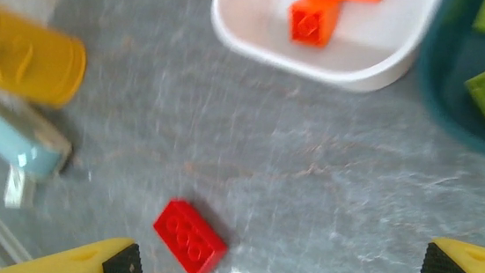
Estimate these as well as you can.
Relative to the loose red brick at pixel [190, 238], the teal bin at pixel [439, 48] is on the right in the image.
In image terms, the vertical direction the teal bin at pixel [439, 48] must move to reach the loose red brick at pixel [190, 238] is down.
